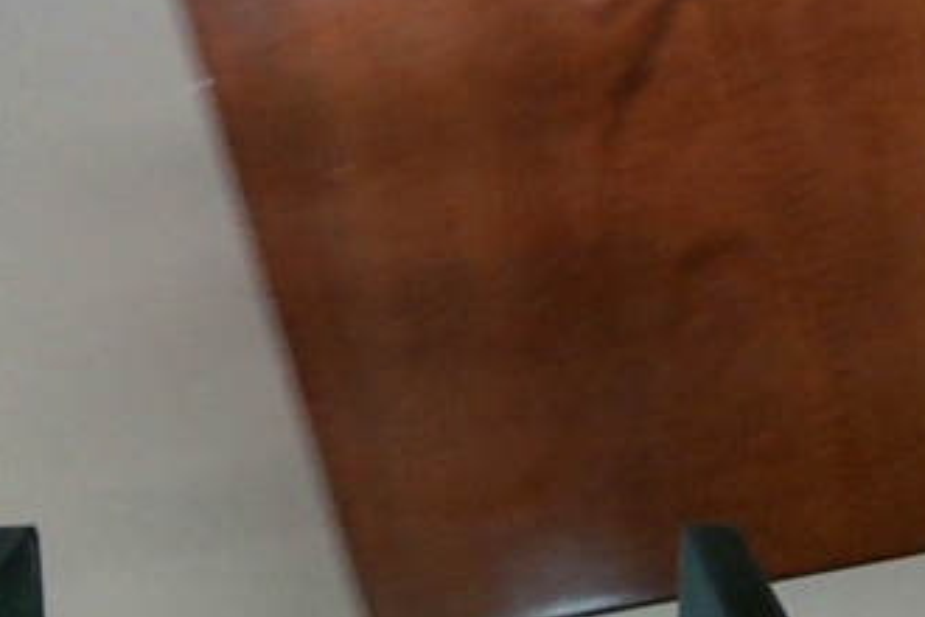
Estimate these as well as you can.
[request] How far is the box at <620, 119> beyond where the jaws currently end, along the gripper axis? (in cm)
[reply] 19.4
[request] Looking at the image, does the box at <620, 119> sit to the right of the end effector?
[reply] yes
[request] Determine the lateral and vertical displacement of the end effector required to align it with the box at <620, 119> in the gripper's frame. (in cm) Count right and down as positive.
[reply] 7.1, -5.8
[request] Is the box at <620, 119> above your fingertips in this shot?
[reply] yes
